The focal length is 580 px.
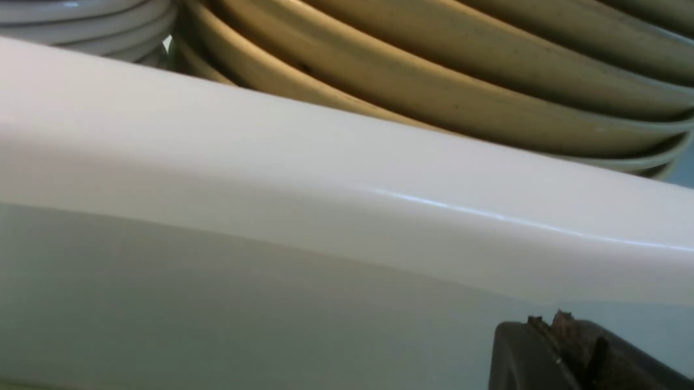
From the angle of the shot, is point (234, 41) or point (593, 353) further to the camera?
point (234, 41)

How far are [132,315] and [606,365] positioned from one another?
0.108 meters

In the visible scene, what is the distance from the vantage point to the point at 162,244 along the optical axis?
12.5 cm

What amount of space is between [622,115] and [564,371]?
11.0cm

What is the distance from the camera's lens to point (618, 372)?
0.093 metres

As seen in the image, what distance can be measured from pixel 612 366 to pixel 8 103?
11.4cm

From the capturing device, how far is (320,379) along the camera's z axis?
0.171 m

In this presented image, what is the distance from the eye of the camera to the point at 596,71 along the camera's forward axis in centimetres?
16.4

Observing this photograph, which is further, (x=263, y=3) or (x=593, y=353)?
(x=263, y=3)

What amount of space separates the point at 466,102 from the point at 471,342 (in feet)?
0.221

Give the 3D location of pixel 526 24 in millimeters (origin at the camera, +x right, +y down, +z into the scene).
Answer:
(48, -45, 161)

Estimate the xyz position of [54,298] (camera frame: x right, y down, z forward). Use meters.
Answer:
(-0.071, 0.025, 0.140)

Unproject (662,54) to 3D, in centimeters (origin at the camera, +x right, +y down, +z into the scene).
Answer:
(8.6, -3.9, 16.6)

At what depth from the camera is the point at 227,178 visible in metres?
0.113

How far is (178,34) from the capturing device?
20.3 cm

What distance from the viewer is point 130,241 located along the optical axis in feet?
0.407

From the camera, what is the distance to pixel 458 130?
178 millimetres

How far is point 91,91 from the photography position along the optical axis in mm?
114

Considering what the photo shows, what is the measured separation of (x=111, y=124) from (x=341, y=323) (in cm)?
7.5

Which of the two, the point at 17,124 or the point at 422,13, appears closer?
the point at 17,124

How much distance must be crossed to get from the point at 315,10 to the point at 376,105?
0.108 feet
